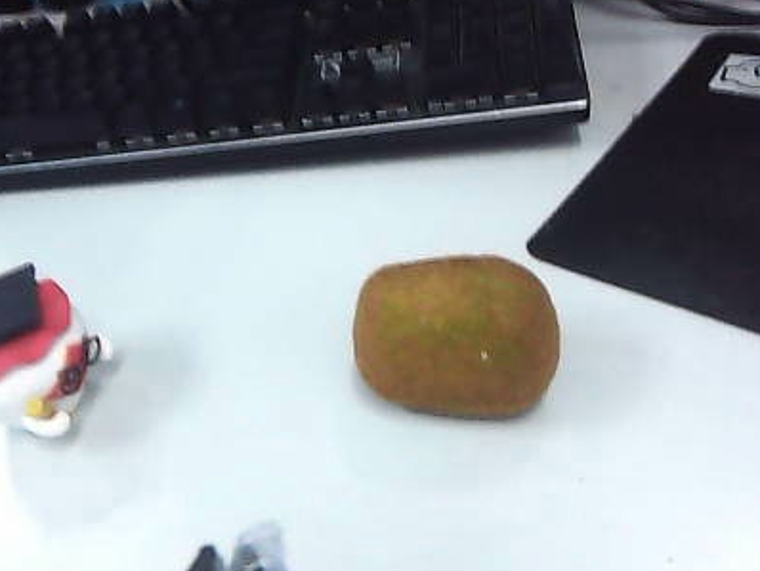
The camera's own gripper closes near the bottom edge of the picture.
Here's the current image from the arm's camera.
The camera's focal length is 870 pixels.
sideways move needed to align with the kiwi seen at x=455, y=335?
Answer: Right: 54 mm.
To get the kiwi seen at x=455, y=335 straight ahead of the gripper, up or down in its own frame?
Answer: Down.
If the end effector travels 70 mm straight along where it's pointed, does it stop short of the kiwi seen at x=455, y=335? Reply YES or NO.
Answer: YES.
